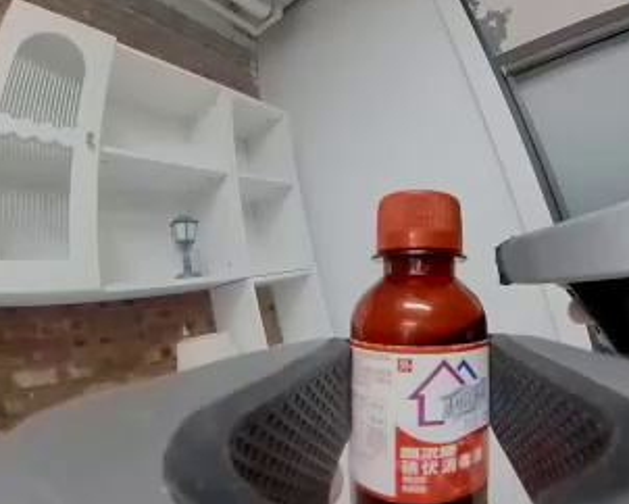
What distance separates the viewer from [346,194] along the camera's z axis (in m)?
1.295

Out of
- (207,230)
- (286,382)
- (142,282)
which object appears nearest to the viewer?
(286,382)

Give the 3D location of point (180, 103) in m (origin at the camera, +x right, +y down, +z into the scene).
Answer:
(-0.508, -0.501, 1.071)

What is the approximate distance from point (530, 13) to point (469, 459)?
1.688 metres

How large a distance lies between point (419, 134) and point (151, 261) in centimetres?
101.8

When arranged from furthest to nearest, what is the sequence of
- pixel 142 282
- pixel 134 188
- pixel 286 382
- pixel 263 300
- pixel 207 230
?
pixel 263 300, pixel 207 230, pixel 134 188, pixel 142 282, pixel 286 382

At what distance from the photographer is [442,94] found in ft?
3.318

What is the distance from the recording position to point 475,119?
0.937 metres

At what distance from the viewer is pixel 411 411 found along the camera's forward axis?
10.3 centimetres

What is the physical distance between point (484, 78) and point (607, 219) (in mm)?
1104

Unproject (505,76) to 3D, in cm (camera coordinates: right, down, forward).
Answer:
(76.1, -71.9, 99.0)

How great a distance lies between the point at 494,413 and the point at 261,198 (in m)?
1.275

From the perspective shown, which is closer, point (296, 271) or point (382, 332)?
point (382, 332)

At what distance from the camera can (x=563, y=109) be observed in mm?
899

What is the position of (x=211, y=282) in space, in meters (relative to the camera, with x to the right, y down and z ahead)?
(-0.283, 0.086, 0.915)

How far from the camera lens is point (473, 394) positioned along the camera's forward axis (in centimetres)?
10.1

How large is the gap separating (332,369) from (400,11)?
1.529 meters

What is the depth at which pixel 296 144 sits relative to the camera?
1480 millimetres

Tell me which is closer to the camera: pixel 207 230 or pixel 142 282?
pixel 142 282

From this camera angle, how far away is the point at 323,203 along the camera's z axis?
1371mm

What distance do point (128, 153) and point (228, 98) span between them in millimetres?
439

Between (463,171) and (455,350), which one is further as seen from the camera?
(463,171)

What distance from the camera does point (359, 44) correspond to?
49.18 inches
